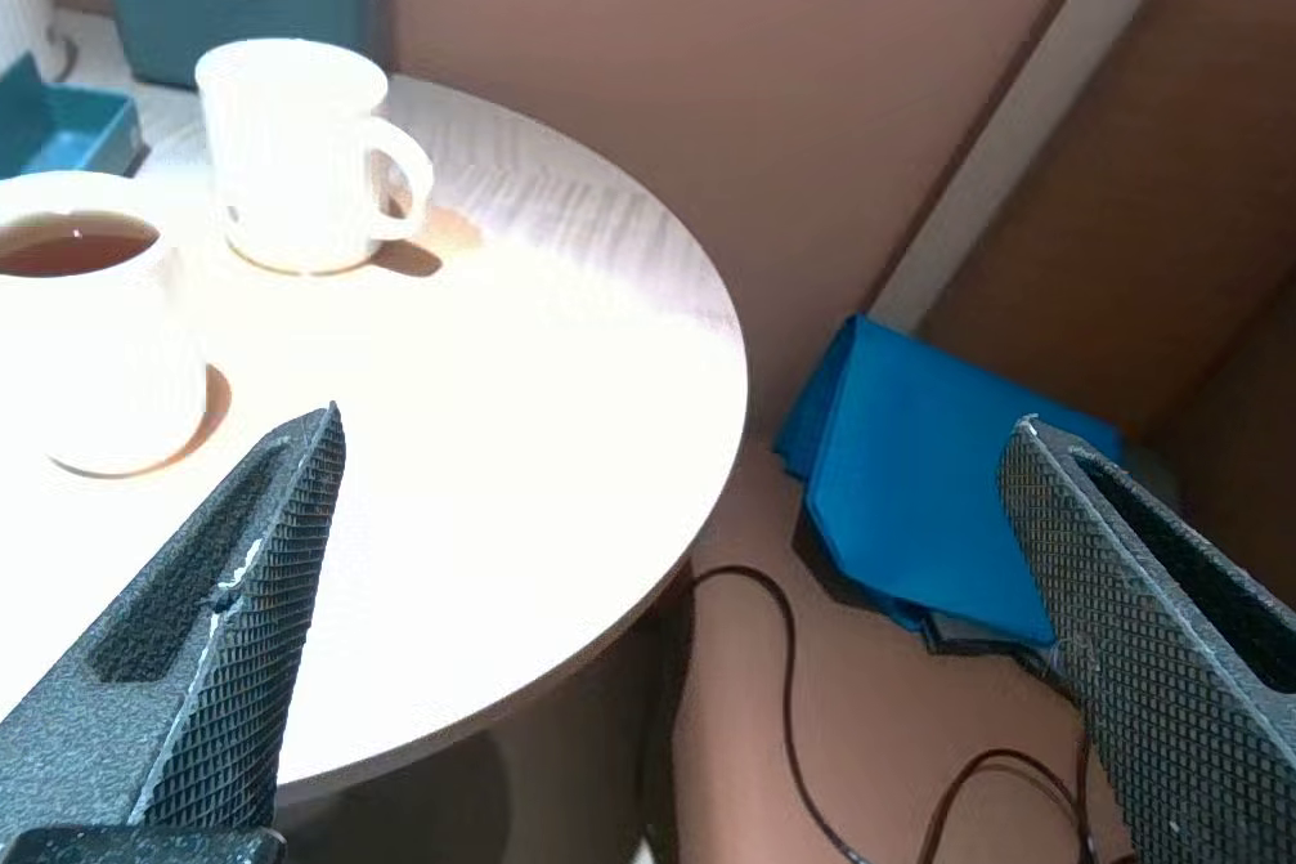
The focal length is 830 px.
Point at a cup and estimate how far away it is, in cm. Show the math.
Location: (323, 227)
Edge pixels: (213, 169), (407, 134)
Size in pixels = sqrt((407 - 213)**2 + (169 - 134)**2) = 197 px
Real size ~ 10.1 cm
Depth = focal length * real size / size in pixels = 830 * 10.1 / 197 = 42.6 cm
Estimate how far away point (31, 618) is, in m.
0.295
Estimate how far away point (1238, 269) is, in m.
0.665
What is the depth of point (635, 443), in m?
0.399
